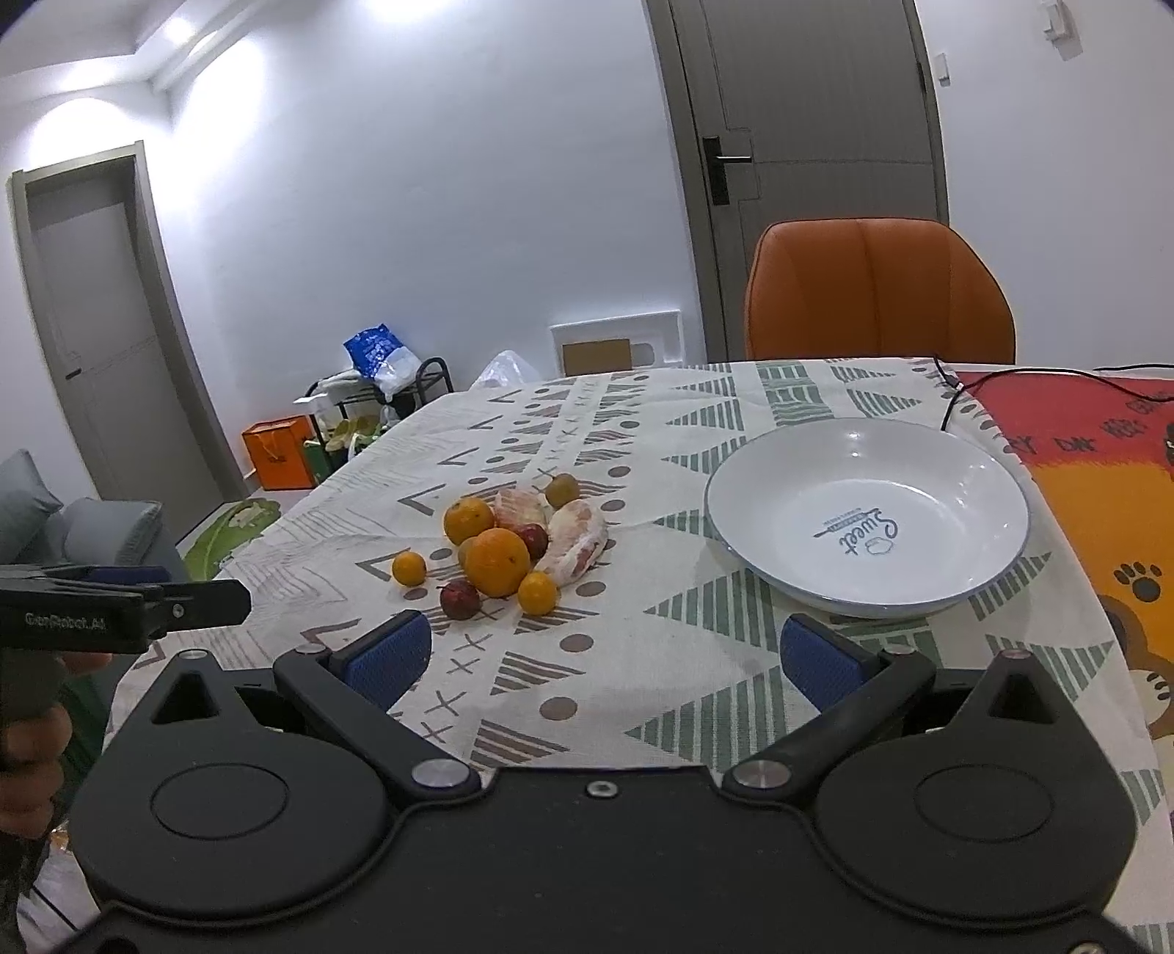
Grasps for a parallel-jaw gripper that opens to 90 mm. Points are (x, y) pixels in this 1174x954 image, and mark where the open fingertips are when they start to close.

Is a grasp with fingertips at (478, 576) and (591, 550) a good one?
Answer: No

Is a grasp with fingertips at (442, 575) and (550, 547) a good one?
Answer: Yes

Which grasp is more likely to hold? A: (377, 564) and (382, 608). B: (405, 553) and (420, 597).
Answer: B

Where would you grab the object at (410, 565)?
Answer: [[384, 584], [440, 563]]

